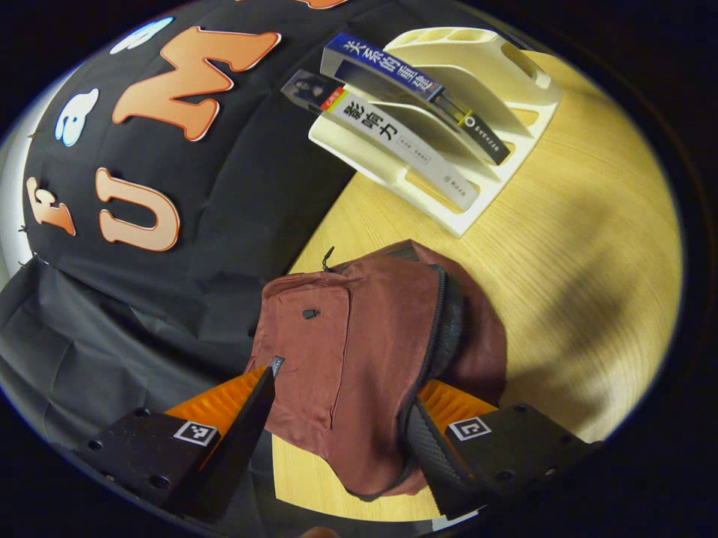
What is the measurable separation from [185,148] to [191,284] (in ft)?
1.536

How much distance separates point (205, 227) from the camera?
51.6 centimetres

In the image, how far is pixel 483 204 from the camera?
23.6 cm

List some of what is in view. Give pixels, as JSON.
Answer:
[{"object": "schoolbag", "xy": [369, 351]}]

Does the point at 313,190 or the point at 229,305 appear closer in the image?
the point at 313,190

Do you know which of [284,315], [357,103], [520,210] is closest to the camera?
[357,103]

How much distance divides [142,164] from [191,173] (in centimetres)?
14.2

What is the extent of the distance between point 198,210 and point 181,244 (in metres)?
0.133

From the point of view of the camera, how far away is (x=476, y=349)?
0.156 metres

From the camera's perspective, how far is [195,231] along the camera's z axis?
0.511 metres

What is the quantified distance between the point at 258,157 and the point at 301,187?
0.458 feet

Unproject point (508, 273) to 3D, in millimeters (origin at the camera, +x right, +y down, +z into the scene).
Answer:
(139, 4, 190)

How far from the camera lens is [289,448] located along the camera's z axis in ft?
0.976

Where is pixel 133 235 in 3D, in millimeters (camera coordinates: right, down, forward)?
(-604, -112, 429)

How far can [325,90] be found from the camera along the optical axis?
0.148 m

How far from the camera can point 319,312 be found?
1.070ft

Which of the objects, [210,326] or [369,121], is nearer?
[369,121]

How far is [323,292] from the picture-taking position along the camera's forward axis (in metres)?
0.338
